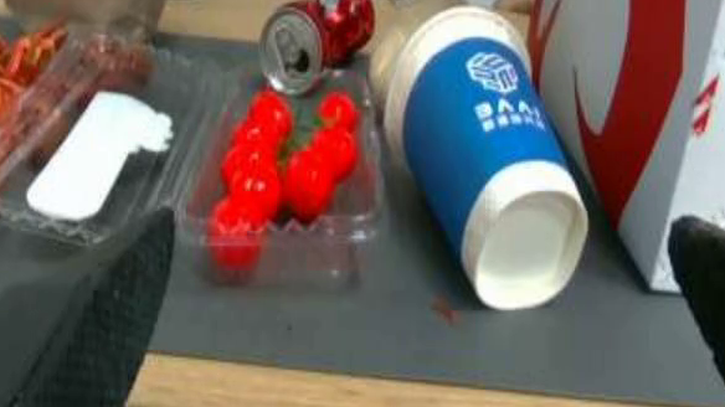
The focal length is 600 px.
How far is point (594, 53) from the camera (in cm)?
37.0
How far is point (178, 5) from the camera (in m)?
0.717
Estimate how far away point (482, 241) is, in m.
0.271
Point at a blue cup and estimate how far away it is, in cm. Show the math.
Pixel: (490, 154)
Opposite edges: (417, 186), (554, 134)
Apparent size = √((554 − 417)² + (186 − 134)²) = 147 px
True size ≈ 7.4 cm
Distance = focal length × true size ÷ apparent size = 600 × 7.4 ÷ 147 = 30.2 cm
